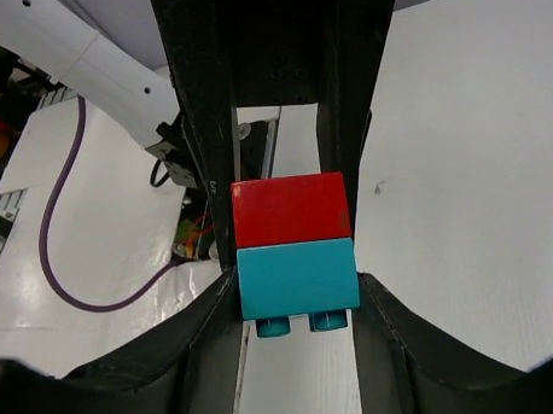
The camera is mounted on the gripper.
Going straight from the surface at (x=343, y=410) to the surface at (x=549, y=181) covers 28.1 centimetres.
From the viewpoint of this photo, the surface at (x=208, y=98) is 14.8 centimetres away.
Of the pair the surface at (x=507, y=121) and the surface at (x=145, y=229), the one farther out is the surface at (x=145, y=229).
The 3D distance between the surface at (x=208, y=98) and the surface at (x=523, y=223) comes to 36.8 centimetres.
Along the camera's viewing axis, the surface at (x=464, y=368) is 7.1 centimetres out.
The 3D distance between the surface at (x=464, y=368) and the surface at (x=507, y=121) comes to 47.2 centimetres.
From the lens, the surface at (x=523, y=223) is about 41.9 centimetres away.
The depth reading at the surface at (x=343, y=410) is 41.3 centimetres.
